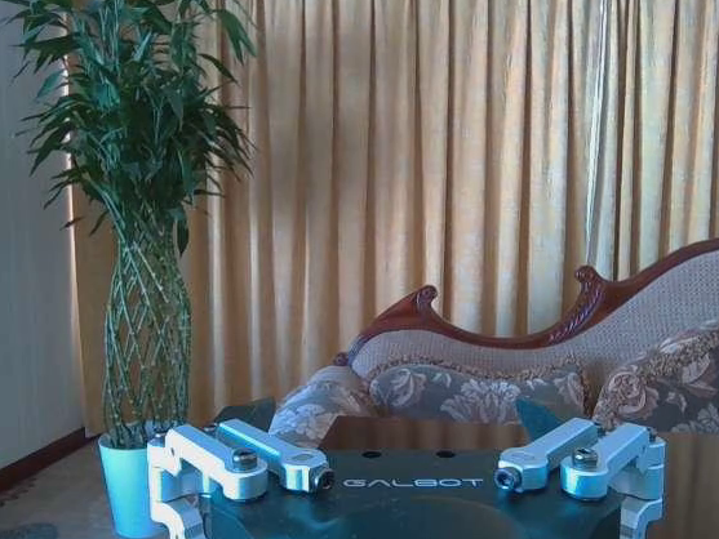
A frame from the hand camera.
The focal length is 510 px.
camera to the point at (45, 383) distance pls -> Approx. 2.42 meters
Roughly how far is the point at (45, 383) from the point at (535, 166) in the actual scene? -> Approx. 2.50 meters
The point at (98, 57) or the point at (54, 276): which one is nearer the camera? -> The point at (98, 57)
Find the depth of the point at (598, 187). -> Approx. 2.24 meters
